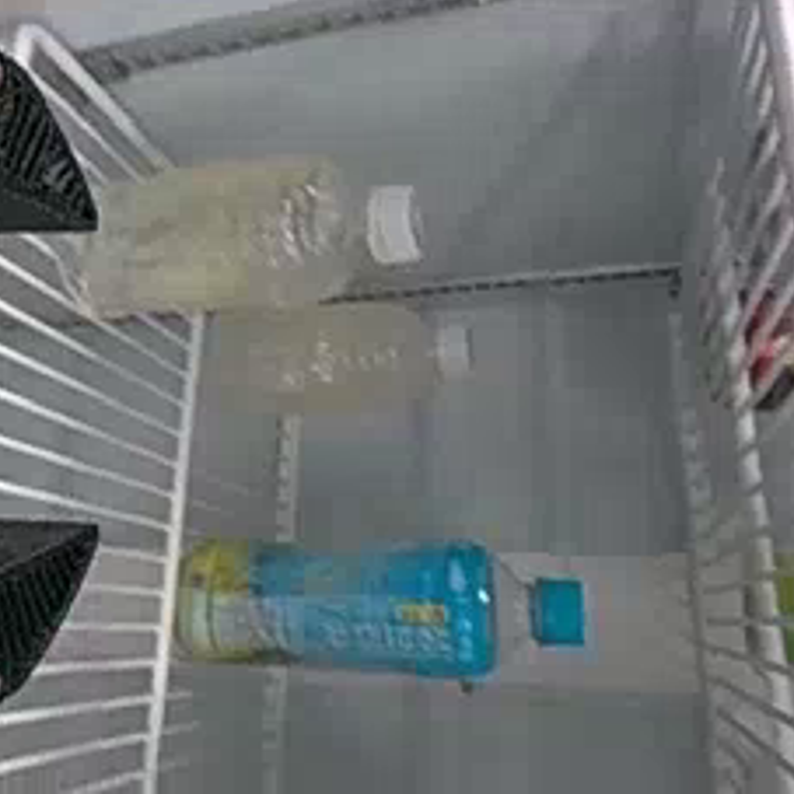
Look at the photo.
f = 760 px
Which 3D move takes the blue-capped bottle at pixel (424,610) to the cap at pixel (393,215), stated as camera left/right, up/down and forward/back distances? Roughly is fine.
Left by 0.02 m; up by 0.17 m; back by 0.05 m.
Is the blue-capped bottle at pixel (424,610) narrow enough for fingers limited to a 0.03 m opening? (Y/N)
N.
